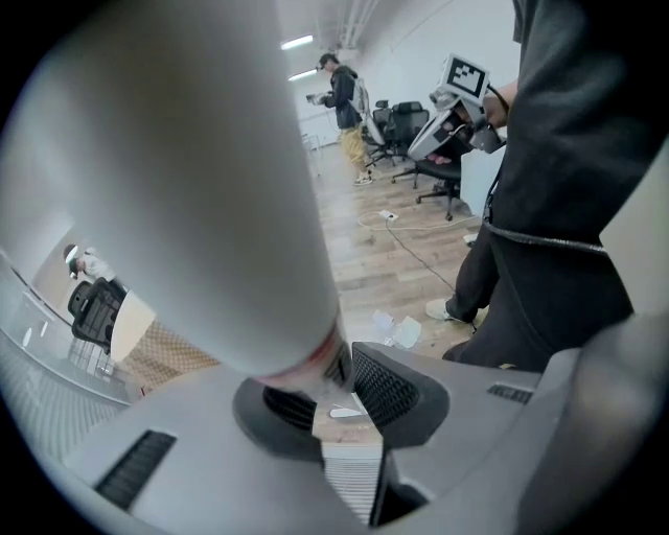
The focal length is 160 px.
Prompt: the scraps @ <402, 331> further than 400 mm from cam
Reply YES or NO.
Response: YES.

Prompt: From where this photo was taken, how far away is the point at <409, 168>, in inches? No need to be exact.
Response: I'd estimate 85 in.

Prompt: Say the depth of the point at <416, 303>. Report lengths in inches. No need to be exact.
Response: 35 in from the camera.

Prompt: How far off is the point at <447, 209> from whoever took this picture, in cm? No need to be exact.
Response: About 129 cm.

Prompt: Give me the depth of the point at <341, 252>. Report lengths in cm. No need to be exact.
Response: Somewhere near 134 cm.

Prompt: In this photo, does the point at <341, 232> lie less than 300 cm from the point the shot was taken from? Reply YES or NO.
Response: YES.

